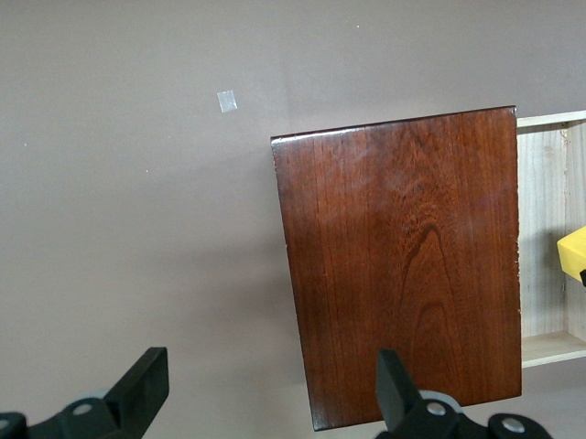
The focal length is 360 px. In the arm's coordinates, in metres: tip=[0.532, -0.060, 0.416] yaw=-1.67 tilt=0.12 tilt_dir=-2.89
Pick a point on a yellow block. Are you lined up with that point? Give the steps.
Yellow block: at (572, 244)
Spot straight below the gripper: (278, 209)
Gap right in the picture ≈ 0.366 m
Gap up in the picture ≈ -0.028 m
Picture right, in the arm's axes = (cos(yaw), sin(yaw)) = (cos(-1.67), sin(-1.67)) = (-0.099, -0.995)
Picture up, in the arm's axes = (-sin(yaw), cos(yaw)) = (0.995, -0.099)
Move = gap right * picture right + gap up * picture up = 0.366 * (-0.099, -0.995) + (-0.028) * (0.995, -0.099) = (-0.064, -0.361) m
Target = tip + move = (0.532, -0.060) + (-0.064, -0.361) = (0.468, -0.421) m
Distance to move = sqrt((-0.064)^2 + (-0.361)^2) = 0.367 m
Lined up (within 0.02 m)? 0.367 >= 0.02, so no
